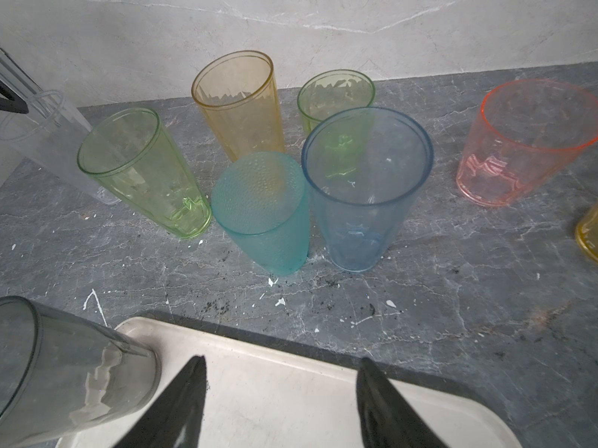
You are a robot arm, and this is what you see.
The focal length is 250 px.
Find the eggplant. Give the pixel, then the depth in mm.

not in view

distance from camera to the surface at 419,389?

about 212 mm

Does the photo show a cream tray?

yes

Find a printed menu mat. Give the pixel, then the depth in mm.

no printed menu mat visible

